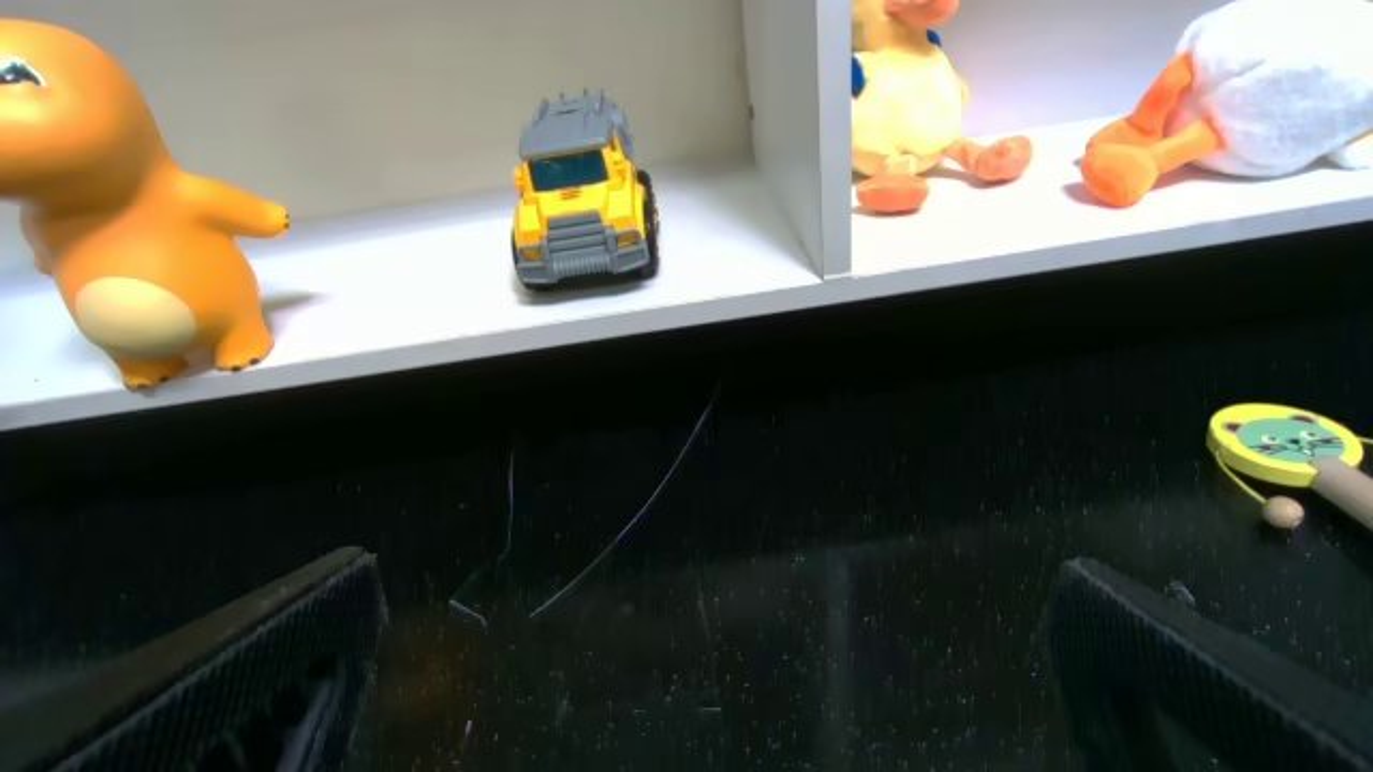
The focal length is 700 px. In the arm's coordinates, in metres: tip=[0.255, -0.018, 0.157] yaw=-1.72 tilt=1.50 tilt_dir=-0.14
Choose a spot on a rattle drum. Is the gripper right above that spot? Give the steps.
Rattle drum: pixel (1290, 451)
Going straight down, the gripper lands: below the picture
Error right in the picture ≈ 0.236 m
Error up in the picture ≈ 0.186 m
Picture right, in the arm's axes = (cos(yaw), sin(yaw)) = (cos(-1.72), sin(-1.72)) = (-0.149, -0.989)
Picture up, in the arm's axes = (-sin(yaw), cos(yaw)) = (0.989, -0.149)
Move = error right × picture right + error up × picture up = 0.236 × (-0.149, -0.989) + 0.186 × (0.989, -0.149) = (0.149, -0.261) m
Target = tip + move = (0.255, -0.018) + (0.149, -0.261) = (0.404, -0.279) m
Length of the move = √(0.149² + (-0.261)²) = 0.301 m
Lined up (within 0.02 m)? 0.301 ≥ 0.02, so no
